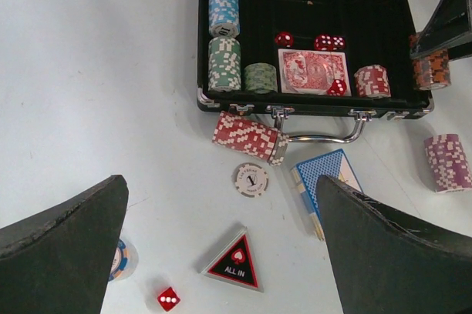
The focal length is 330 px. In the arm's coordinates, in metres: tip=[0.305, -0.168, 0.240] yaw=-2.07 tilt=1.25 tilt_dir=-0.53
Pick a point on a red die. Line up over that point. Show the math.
Red die: pixel (167, 298)
Spot straight below the gripper: (200, 234)
Gap right in the picture ≈ -0.031 m
Gap up in the picture ≈ -0.064 m
Picture right, in the arm's axes = (cos(yaw), sin(yaw)) = (cos(-2.07), sin(-2.07)) = (-0.479, -0.878)
Picture up, in the arm's axes = (-sin(yaw), cos(yaw)) = (0.878, -0.479)
Move = gap right · picture right + gap up · picture up = -0.031 · (-0.479, -0.878) + (-0.064) · (0.878, -0.479) = (-0.041, 0.058) m
Target = tip + move = (0.305, -0.168) + (-0.041, 0.058) = (0.264, -0.110) m
Length of the move = √((-0.041)² + 0.058²) = 0.071 m
Lined up before the move (within 0.02 m)? 0.071 ≥ 0.02, so no
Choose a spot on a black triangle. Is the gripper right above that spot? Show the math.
Black triangle: pixel (234, 268)
Spot straight below the gripper: (200, 234)
Gap right in the picture ≈ 0.037 m
Gap up in the picture ≈ -0.036 m
Picture right, in the arm's axes = (cos(yaw), sin(yaw)) = (cos(-2.07), sin(-2.07)) = (-0.479, -0.878)
Picture up, in the arm's axes = (-sin(yaw), cos(yaw)) = (0.878, -0.479)
Move = gap right · picture right + gap up · picture up = 0.037 · (-0.479, -0.878) + (-0.036) · (0.878, -0.479) = (-0.049, -0.015) m
Target = tip + move = (0.305, -0.168) + (-0.049, -0.015) = (0.256, -0.183) m
Length of the move = √((-0.049)² + (-0.015)²) = 0.051 m
Lined up (within 0.02 m)? 0.051 ≥ 0.02, so no
